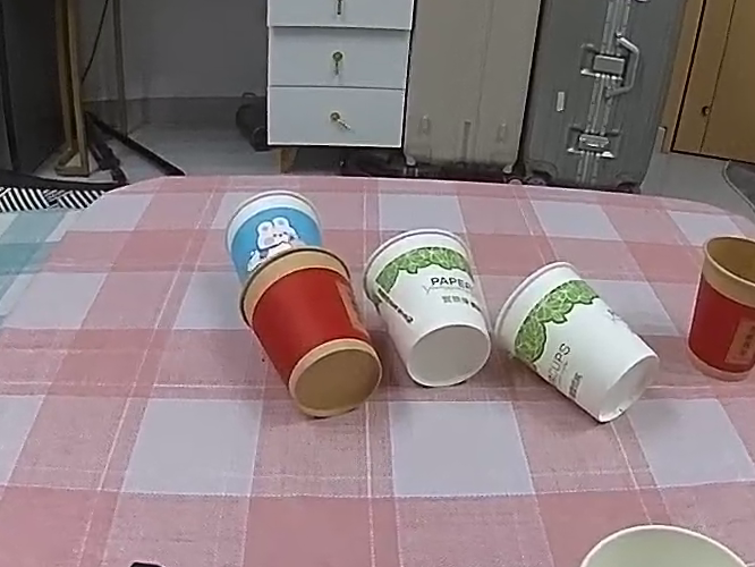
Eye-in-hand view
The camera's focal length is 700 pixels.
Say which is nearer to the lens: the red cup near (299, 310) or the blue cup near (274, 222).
the red cup
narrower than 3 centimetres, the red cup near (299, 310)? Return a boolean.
false
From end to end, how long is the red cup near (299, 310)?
117 millimetres
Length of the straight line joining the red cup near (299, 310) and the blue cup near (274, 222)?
113 millimetres
